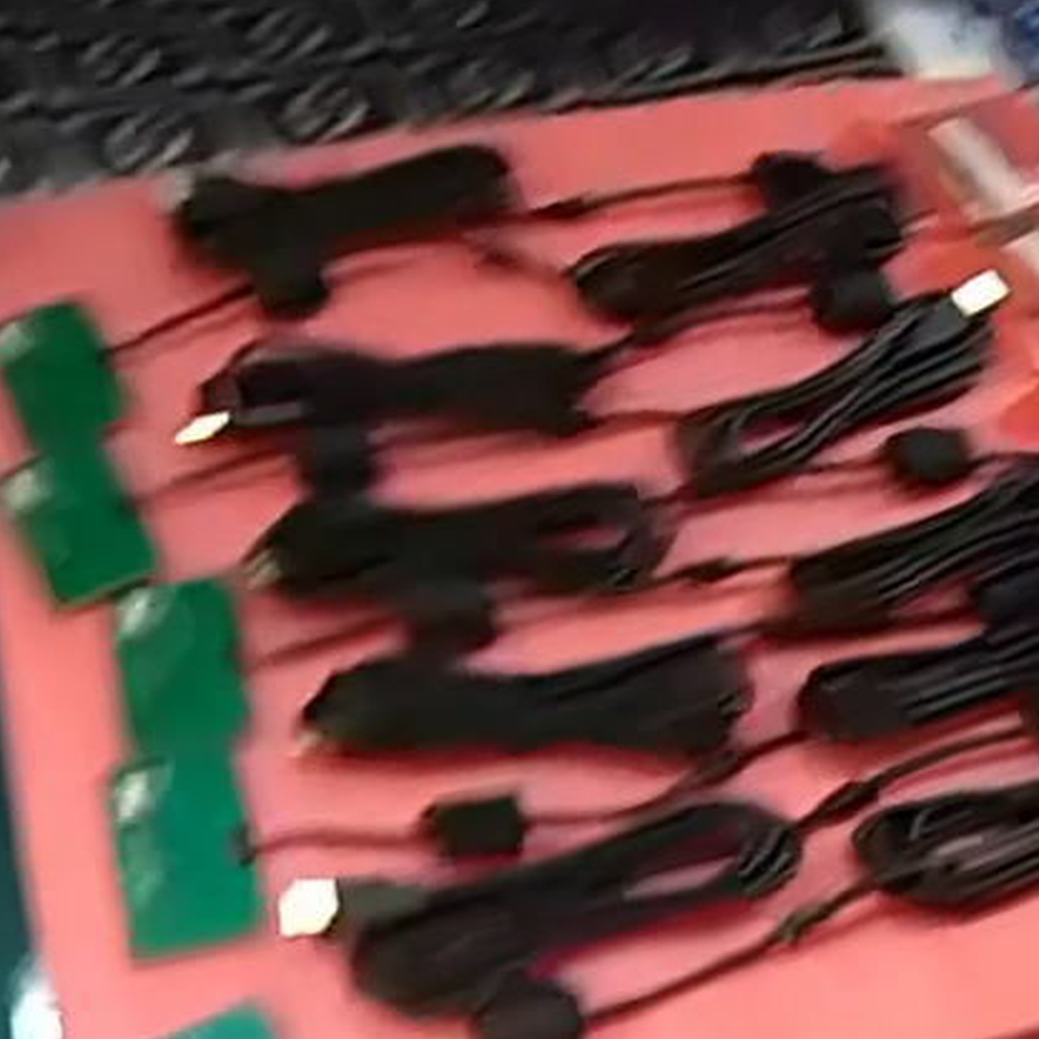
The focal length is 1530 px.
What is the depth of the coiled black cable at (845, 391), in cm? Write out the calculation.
Endpoints: (679, 461), (1008, 296)
Real size ≈ 14.4 cm
Size in pixels = √((1008 − 679)² + (461 − 296)²) = 368 px
Depth = focal length × real size ÷ size in pixels = 1530 × 14.4 ÷ 368 = 59.9 cm
